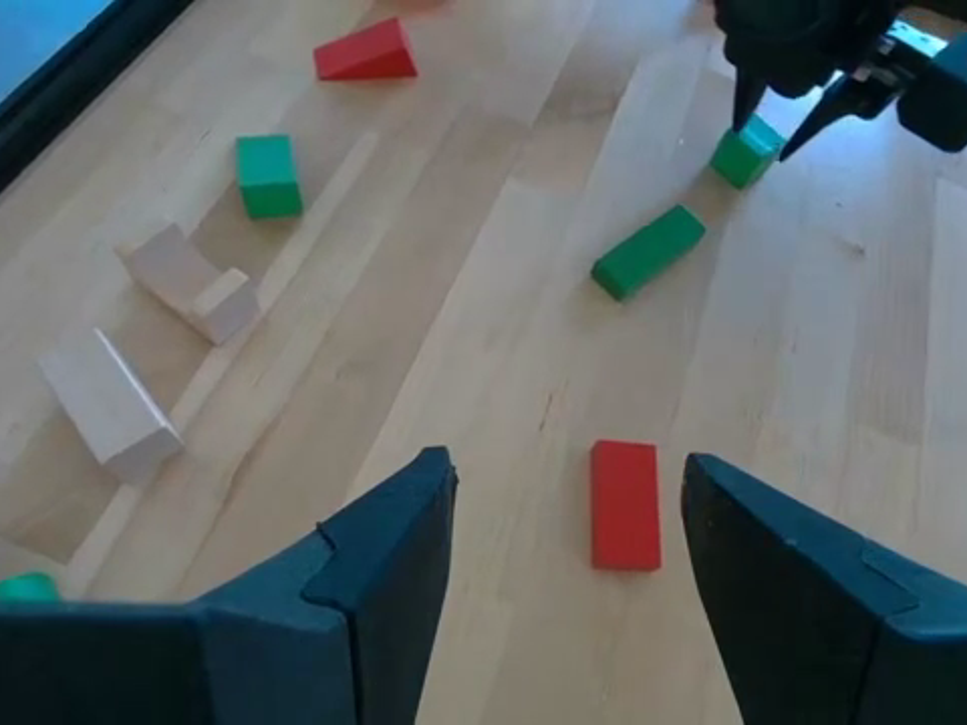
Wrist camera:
Query: Coming at the green cube at pixel (266, 160) from the side opposite the long green block at pixel (633, 262): is that the right or left in the camera image?
Result: left
Query: Which way, left or right, should the view swing so the shot moves off the long green block at pixel (633, 262) and onto the green cube at pixel (266, 160)?
Result: left
Query: With scissors working up from the picture's bottom, which of the red block at pixel (623, 462) or the green cube at pixel (266, 160) do they reach first?
Result: the red block
